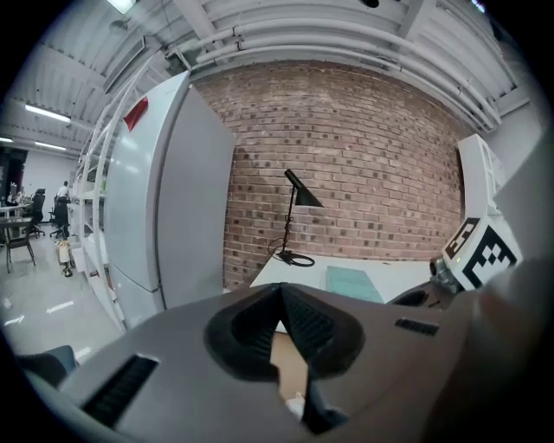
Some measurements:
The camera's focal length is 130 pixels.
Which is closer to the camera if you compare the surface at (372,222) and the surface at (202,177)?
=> The surface at (202,177)
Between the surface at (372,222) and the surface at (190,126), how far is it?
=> About 113.9 centimetres
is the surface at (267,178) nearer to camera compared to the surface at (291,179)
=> Nope
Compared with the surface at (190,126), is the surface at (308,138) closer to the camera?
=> Nope
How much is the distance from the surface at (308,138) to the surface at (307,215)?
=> About 53.6 centimetres
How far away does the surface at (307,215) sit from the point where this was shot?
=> About 83.1 centimetres
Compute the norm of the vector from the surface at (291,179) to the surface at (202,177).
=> About 46.0 centimetres
